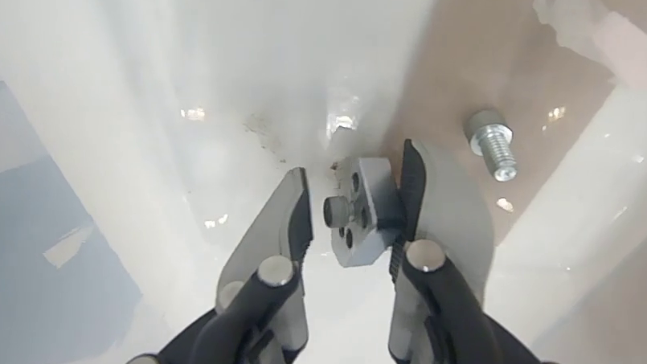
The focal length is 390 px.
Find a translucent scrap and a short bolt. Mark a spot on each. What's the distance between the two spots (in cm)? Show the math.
Translucent scrap: pixel (588, 21), depth ≈ 10.0 cm
Short bolt: pixel (492, 143), depth ≈ 11.5 cm
Offset across the image ≈ 3.7 cm
Depth offset = 11.5 - 10.0 = 1.5 cm
Distance = √(offset across the image² + depth offset²) = √(3.7² + 1.5²) = 4.0 cm
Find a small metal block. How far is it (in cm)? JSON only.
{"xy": [359, 230], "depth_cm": 11.7}
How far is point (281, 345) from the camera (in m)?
0.085
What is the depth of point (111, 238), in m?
0.158
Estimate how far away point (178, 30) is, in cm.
10.0
